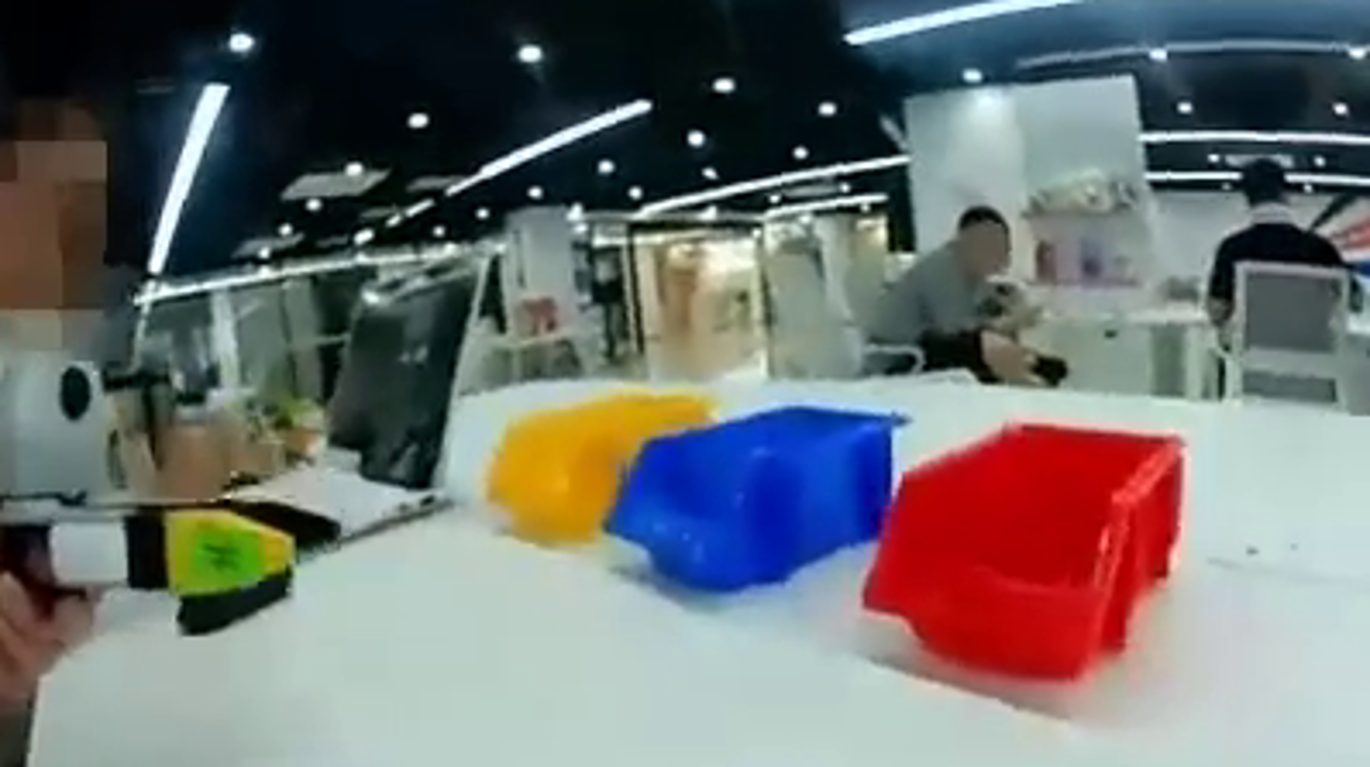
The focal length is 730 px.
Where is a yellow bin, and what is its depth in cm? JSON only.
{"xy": [562, 462], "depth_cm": 53.4}
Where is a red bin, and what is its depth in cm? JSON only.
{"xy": [1027, 538], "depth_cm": 39.0}
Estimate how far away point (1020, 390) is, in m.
0.986
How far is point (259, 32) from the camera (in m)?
2.532
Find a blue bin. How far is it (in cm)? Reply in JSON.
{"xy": [738, 503], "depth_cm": 39.9}
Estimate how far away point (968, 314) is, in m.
2.800
